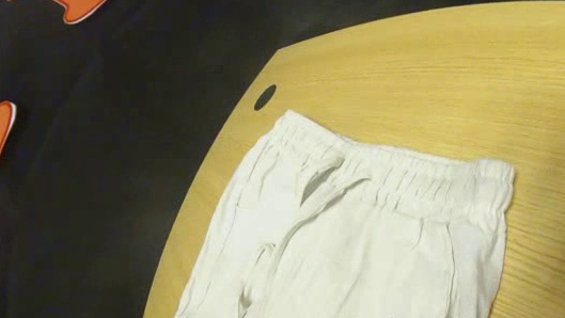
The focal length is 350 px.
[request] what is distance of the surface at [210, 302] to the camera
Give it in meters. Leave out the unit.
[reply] 0.363
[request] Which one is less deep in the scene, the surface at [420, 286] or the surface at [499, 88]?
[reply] surface at [420, 286]
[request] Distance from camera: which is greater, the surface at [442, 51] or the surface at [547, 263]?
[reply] surface at [442, 51]
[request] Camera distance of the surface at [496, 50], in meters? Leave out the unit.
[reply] 0.223
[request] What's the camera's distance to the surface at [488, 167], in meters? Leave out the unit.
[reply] 0.169
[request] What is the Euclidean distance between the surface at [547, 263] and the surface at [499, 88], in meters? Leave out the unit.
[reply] 0.144
